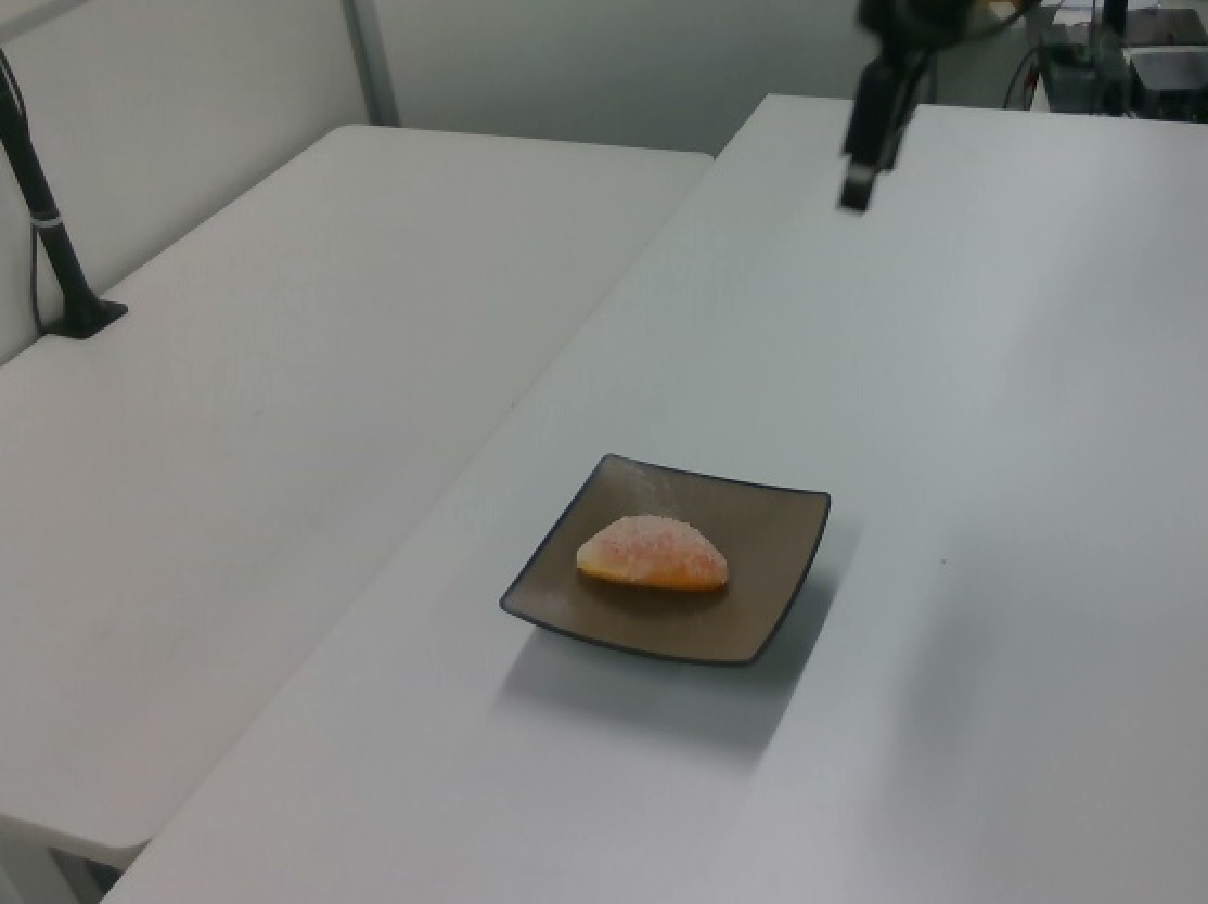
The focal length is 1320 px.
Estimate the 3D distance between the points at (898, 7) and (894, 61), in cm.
3.4
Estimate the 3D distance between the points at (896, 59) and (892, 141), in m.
0.12
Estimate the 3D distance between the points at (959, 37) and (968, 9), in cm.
1.8
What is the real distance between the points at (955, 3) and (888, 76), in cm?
6.6
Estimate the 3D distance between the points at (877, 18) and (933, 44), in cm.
4.1
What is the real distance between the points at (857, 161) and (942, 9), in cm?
10.9
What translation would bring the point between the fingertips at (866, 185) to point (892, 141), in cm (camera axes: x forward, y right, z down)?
2.2, 2.2, -3.7
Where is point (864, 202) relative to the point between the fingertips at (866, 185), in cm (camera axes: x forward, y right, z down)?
-4.6, -0.7, 2.1
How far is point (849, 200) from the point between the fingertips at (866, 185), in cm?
5.7
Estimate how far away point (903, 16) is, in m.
0.85
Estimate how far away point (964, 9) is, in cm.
86.2
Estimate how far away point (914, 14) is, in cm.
85.3
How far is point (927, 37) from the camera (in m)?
0.86
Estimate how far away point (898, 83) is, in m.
0.85
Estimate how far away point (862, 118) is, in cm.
86.2
